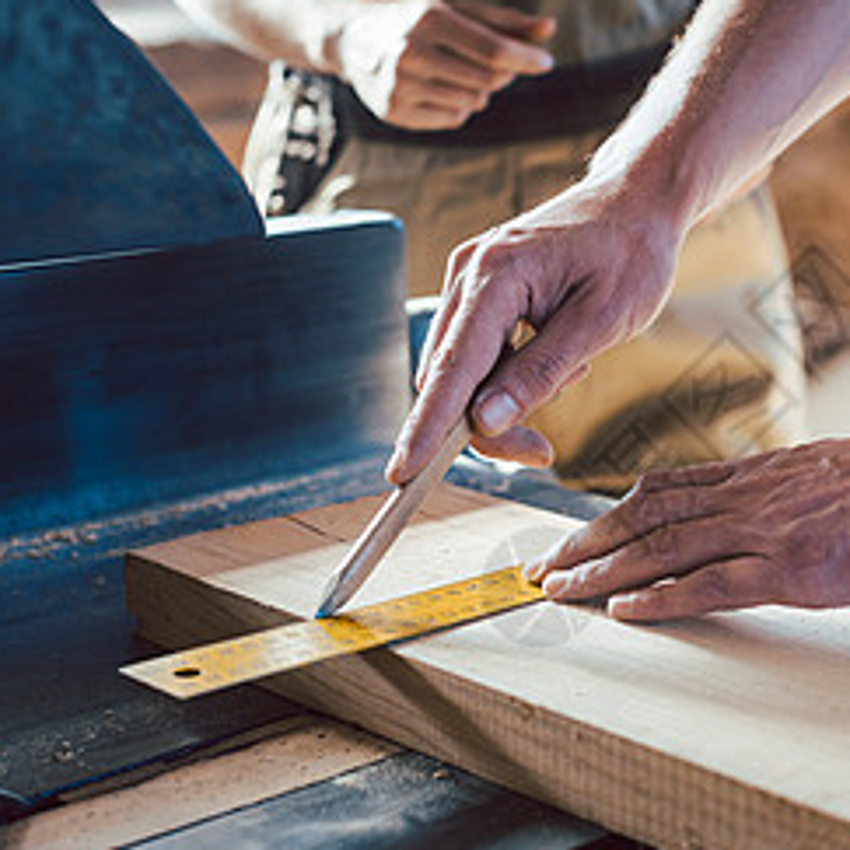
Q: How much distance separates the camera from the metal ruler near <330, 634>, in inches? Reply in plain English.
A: From the viewpoint of this photo, the metal ruler near <330, 634> is 38.2 in away.
